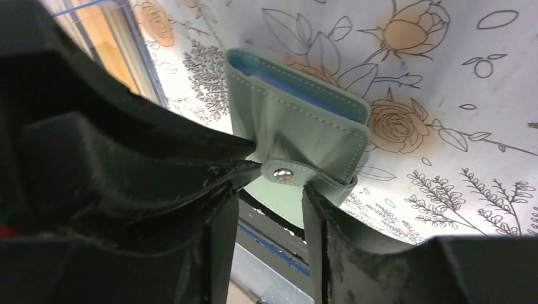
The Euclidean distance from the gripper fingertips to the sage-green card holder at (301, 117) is 5 cm.
